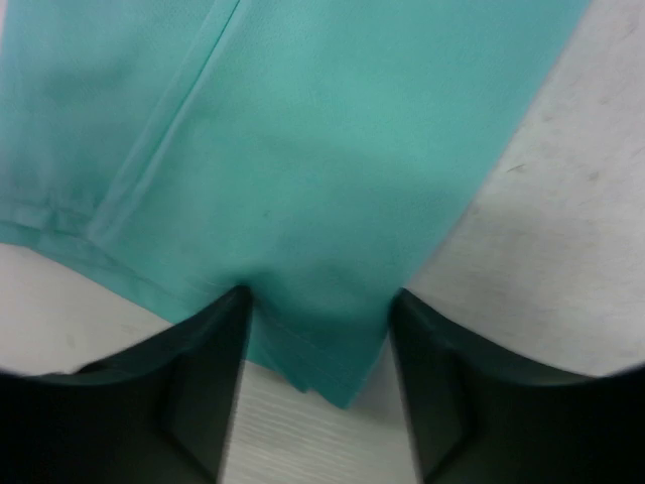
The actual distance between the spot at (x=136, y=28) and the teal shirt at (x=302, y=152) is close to 8.9 cm.
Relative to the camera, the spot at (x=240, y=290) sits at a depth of 14.1 cm.
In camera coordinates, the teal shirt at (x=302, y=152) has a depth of 15.0 cm.
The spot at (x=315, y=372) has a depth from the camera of 16.0 cm.
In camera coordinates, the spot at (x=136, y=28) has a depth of 16.2 cm.
